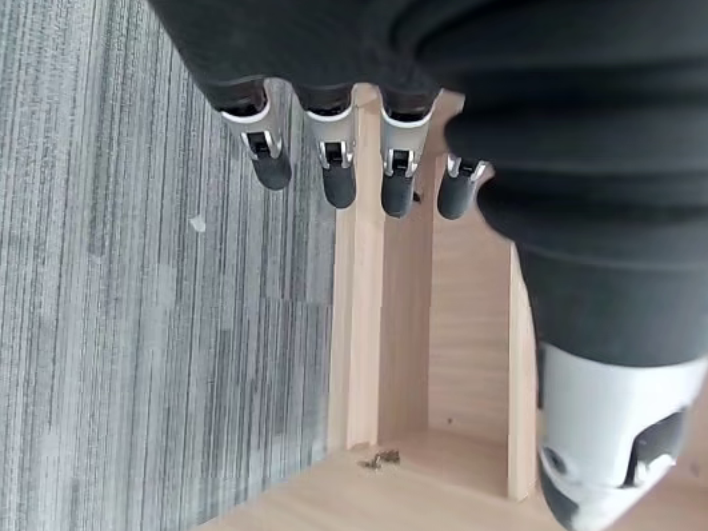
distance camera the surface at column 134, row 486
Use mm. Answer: The camera is 614 millimetres from the surface at column 134, row 486.
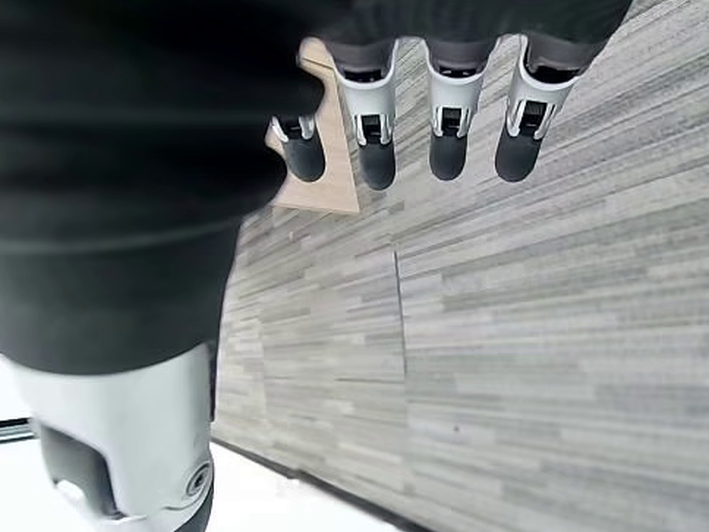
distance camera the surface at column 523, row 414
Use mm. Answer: The camera is 830 millimetres from the surface at column 523, row 414.
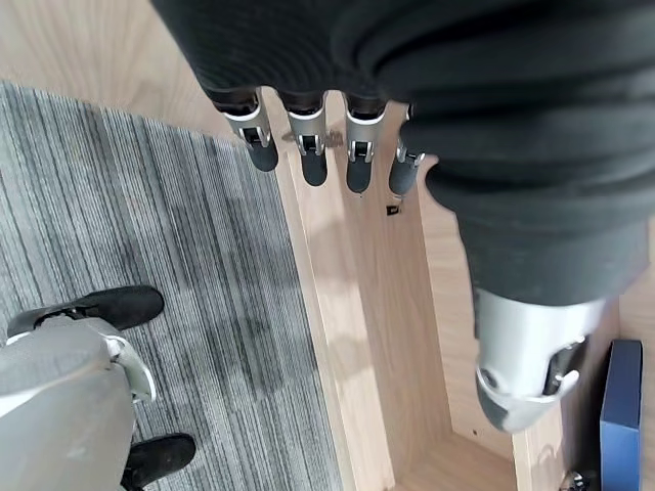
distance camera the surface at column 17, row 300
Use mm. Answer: The camera is 441 millimetres from the surface at column 17, row 300.
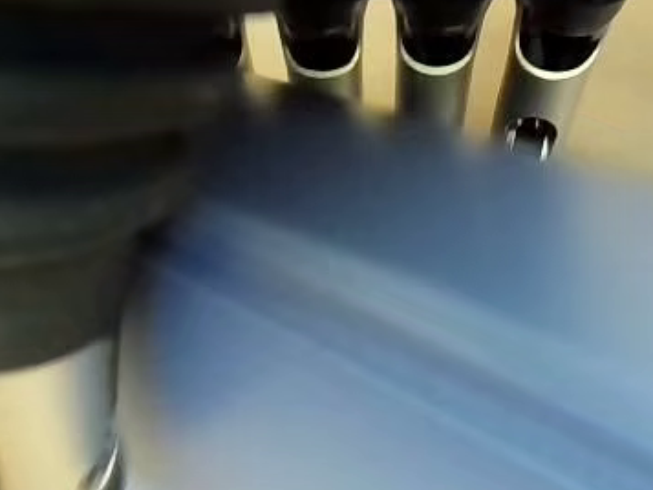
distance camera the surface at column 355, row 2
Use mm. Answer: The camera is 101 millimetres from the surface at column 355, row 2.
